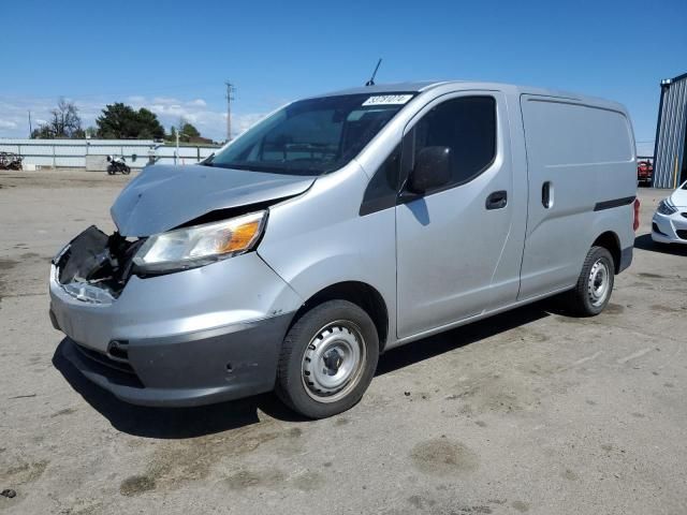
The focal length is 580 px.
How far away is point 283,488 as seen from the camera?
2717mm

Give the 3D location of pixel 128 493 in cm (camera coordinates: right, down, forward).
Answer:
(-100, 109, 267)

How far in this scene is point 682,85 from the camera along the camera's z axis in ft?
91.1

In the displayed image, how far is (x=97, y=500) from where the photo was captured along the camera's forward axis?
2609mm

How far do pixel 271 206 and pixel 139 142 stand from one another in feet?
179

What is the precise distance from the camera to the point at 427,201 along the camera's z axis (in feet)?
11.7

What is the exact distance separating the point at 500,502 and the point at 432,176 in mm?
1763

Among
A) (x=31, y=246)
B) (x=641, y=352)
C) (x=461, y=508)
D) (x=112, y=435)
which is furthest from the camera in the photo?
(x=31, y=246)

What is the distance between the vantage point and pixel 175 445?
10.2ft

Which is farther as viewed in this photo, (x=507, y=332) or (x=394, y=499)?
(x=507, y=332)

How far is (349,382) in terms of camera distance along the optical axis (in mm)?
3473

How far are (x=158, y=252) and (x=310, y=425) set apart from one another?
1.33 m

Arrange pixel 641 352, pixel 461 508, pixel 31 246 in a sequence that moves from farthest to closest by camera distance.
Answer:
pixel 31 246 > pixel 641 352 > pixel 461 508

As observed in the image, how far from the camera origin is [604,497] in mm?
2676

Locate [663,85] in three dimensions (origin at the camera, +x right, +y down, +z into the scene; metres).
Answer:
(16.08, -8.64, 28.88)

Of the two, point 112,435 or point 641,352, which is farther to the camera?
point 641,352

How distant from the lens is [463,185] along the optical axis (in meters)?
3.80

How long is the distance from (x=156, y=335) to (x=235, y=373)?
0.44 meters

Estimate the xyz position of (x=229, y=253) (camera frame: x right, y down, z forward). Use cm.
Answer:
(-56, -2, 283)

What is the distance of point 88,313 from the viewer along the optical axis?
2.99 metres

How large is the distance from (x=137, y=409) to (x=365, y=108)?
93.5 inches

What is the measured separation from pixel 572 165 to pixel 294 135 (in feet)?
7.75

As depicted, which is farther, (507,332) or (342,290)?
(507,332)
